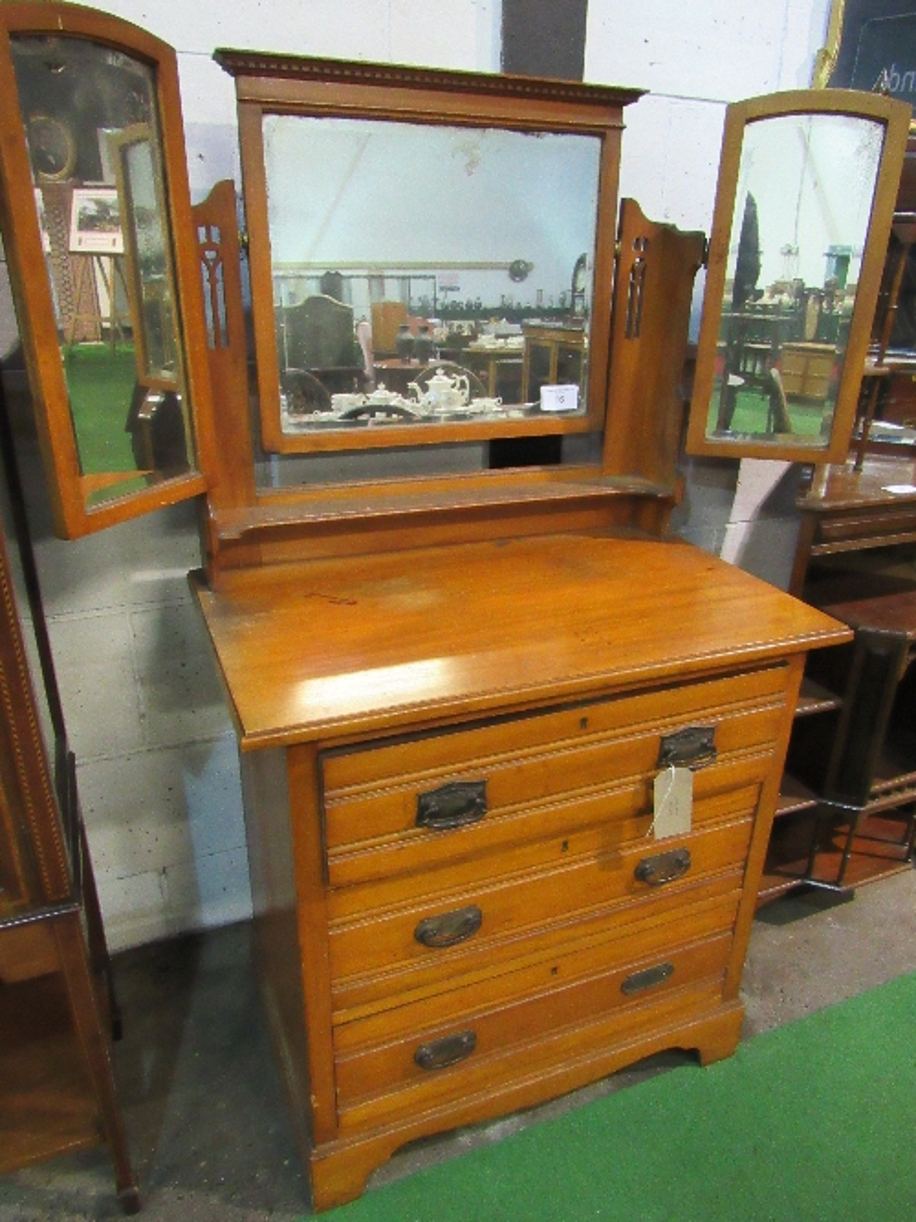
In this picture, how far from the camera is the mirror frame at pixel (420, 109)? 196.2 centimeters.
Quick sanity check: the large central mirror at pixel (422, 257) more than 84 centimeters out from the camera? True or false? True.
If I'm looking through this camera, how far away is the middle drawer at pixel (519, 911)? 193.1 centimeters.
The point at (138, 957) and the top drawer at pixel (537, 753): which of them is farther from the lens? The point at (138, 957).
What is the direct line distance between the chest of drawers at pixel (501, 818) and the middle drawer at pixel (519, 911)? 21.2 centimeters.
